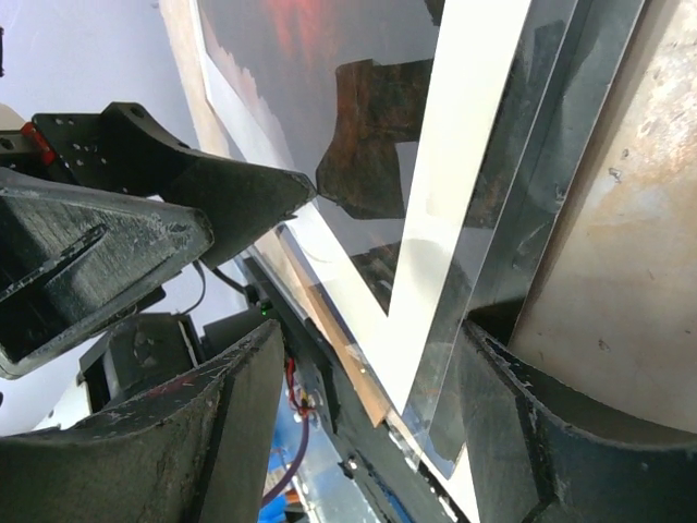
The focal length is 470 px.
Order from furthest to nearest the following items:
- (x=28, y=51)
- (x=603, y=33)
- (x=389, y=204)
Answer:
(x=28, y=51)
(x=389, y=204)
(x=603, y=33)

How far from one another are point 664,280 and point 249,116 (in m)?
0.267

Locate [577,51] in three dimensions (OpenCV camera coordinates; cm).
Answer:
(4.1, -3.7, 8.0)

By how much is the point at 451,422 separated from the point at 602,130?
133mm

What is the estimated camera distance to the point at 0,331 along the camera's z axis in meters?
0.159

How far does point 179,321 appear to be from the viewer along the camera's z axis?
38.7 centimetres

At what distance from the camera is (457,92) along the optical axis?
11.3cm

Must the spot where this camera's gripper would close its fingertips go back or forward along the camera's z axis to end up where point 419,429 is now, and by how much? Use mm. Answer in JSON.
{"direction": "forward", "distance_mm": 69}

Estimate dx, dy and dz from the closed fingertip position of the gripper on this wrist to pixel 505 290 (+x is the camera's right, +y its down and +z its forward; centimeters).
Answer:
(3.5, -1.4, -2.5)

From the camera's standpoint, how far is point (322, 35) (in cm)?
17.1

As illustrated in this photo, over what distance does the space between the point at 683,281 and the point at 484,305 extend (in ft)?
0.198

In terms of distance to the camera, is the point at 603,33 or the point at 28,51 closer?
the point at 603,33

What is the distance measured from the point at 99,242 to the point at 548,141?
0.138 metres

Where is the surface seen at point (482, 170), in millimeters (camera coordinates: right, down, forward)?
(33, -22, 115)

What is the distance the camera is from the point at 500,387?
0.093m

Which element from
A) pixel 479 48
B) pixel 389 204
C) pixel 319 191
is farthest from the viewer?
pixel 319 191

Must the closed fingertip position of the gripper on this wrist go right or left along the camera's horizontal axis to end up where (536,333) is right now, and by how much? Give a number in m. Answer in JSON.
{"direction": "right", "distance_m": 0.042}

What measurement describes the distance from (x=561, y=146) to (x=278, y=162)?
20.5 cm

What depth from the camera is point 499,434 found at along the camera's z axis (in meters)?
0.095

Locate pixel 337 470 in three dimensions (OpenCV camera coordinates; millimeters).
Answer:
(-9, 183, 413)

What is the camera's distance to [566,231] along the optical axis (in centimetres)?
9.8

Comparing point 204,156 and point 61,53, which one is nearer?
point 204,156

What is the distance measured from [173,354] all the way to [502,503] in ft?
1.015

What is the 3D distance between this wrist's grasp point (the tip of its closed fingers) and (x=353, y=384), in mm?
147

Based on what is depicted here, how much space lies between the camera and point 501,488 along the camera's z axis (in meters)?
0.092

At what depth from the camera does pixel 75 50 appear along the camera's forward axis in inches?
20.50

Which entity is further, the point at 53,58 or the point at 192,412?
the point at 53,58
